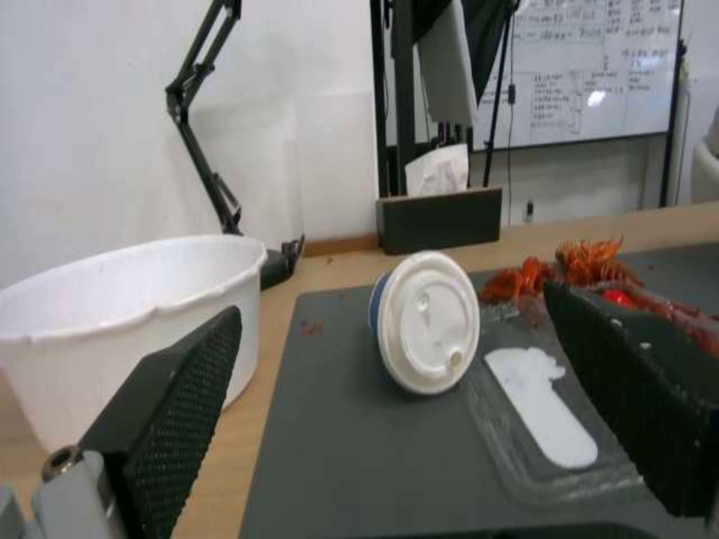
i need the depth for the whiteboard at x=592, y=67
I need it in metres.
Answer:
2.435 m.
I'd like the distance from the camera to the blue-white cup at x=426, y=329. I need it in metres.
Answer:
0.296 m.
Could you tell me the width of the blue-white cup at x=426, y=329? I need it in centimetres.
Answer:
9.0 cm.
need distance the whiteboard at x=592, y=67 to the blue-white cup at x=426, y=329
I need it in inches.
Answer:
112.2 in.
